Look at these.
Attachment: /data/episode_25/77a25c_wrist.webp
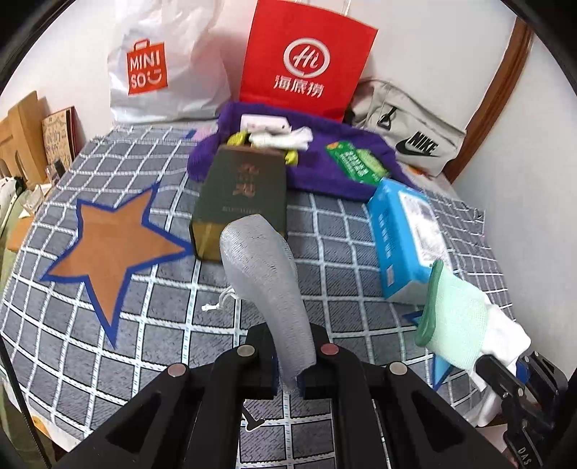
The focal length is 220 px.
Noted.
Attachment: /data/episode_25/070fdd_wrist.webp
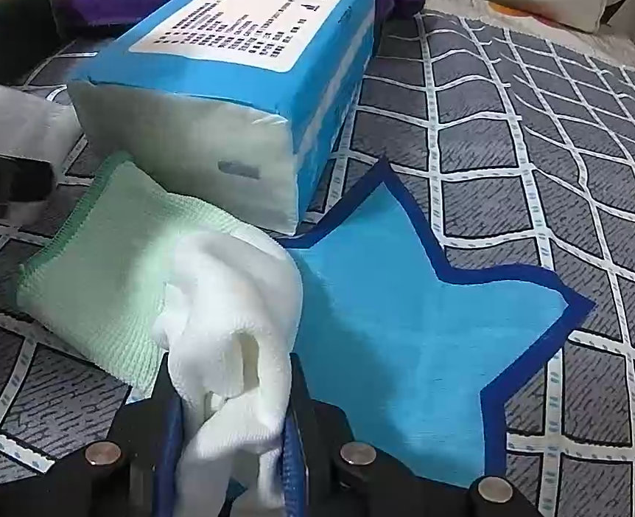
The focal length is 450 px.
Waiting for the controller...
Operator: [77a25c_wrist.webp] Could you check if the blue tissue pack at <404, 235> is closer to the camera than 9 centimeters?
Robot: Nope
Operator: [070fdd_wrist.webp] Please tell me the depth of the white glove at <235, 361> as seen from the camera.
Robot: Around 10.0 centimeters
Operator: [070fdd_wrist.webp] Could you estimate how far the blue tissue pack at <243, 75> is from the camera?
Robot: Around 13.5 centimeters
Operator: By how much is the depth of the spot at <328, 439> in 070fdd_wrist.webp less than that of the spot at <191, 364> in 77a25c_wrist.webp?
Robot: 6.5 centimeters
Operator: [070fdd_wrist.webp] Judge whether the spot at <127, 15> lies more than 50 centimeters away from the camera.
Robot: Nope
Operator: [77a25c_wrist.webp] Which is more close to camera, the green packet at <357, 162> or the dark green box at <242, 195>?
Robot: The dark green box
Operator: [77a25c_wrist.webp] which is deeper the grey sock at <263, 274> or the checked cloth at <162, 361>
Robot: The checked cloth
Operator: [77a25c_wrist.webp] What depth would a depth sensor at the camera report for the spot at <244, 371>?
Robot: Around 7.2 centimeters
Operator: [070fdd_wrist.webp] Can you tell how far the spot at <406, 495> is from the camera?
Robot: Around 7.0 centimeters
